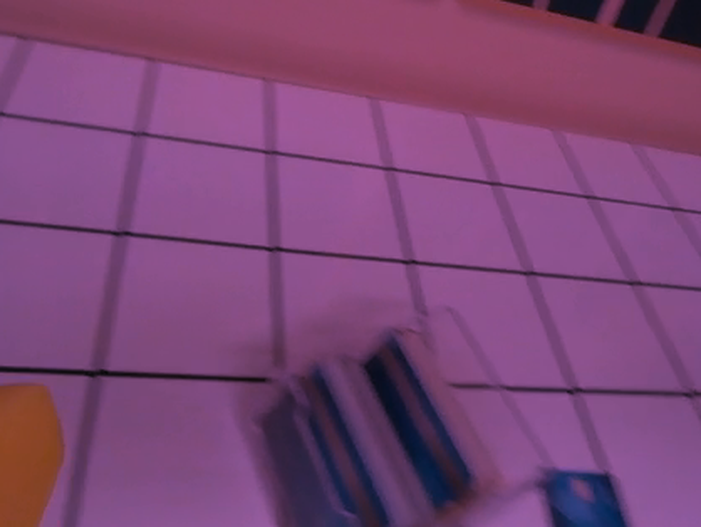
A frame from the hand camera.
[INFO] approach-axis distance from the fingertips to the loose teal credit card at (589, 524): 18 cm
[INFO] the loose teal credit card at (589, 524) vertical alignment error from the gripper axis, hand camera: 27 cm down
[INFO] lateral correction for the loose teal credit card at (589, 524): Right
